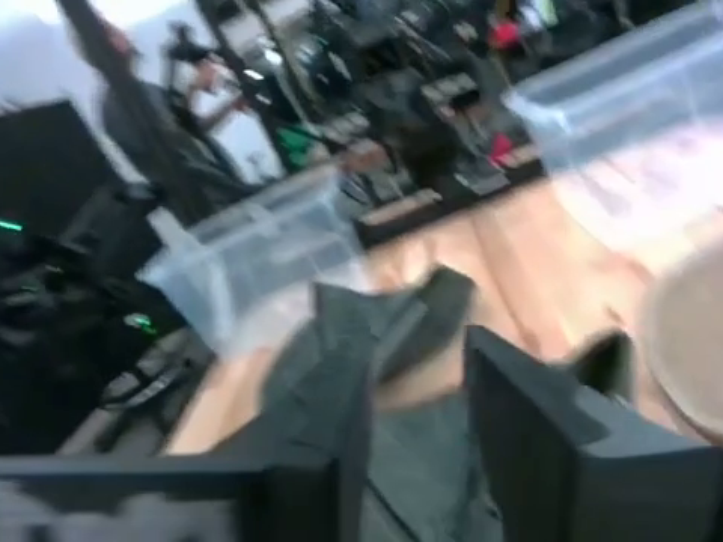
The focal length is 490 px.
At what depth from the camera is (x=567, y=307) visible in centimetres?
41.1

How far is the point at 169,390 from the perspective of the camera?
2.699 meters

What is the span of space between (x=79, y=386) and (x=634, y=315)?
2.947 metres

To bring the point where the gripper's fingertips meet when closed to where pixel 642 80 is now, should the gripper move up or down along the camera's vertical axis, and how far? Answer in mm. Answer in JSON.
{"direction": "up", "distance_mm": 165}

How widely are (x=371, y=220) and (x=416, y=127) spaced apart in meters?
0.273

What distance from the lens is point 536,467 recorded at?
2.89 inches

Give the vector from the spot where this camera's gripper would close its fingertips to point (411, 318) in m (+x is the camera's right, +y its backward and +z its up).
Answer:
(0.028, -0.305, -0.022)

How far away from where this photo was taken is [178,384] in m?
2.699

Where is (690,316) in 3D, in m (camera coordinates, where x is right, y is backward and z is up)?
(0.211, -0.302, -0.029)

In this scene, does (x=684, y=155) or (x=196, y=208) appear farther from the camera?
(x=196, y=208)

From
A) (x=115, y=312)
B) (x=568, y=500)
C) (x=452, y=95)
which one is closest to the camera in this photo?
(x=568, y=500)

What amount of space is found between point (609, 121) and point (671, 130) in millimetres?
60

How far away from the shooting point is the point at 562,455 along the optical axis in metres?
0.065

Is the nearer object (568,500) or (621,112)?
(568,500)

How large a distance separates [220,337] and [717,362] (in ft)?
1.691

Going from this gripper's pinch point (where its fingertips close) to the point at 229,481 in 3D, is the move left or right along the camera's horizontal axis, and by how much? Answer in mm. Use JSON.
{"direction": "left", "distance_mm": 24}

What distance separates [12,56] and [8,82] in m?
0.140

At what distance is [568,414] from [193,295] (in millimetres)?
566

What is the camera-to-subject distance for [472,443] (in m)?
0.325

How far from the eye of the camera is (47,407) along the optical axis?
2.479 m

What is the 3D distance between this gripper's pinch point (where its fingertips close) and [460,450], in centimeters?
24.2

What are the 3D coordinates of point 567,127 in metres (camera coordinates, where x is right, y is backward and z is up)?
(0.159, -0.369, 0.111)

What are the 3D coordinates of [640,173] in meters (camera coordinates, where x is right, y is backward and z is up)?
(0.238, -0.404, 0.083)

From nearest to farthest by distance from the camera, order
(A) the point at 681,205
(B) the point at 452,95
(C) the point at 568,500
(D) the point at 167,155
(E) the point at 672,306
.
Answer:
(C) the point at 568,500 → (E) the point at 672,306 → (A) the point at 681,205 → (B) the point at 452,95 → (D) the point at 167,155

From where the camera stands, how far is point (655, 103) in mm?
373

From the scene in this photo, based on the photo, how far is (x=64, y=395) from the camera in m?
2.581

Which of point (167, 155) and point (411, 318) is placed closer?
point (411, 318)
